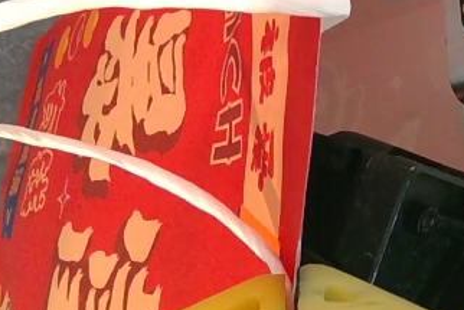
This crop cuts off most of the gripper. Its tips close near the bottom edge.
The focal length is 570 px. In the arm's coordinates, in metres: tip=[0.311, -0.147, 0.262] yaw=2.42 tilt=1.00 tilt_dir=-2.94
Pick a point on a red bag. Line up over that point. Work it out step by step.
Red bag: at (156, 131)
Where the gripper would land: (142, 287)
Offset right in the picture ~ 0.005 m
Offset up in the picture ~ 0.039 m
Picture right, in the arm's axes = (cos(yaw), sin(yaw)) = (cos(2.42), sin(2.42)) = (-0.751, 0.661)
Picture up, in the arm's axes = (-sin(yaw), cos(yaw)) = (-0.661, -0.751)
Move = offset right * picture right + offset up * picture up = 0.005 * (-0.751, 0.661) + 0.039 * (-0.661, -0.751) = (-0.030, -0.026) m
Target = tip + move = (0.311, -0.147) + (-0.030, -0.026) = (0.281, -0.173) m
Distance to move = sqrt((-0.030)**2 + (-0.026)**2) = 0.040 m
Lined up before moving (within 0.02 m)? 0.040 >= 0.02, so no
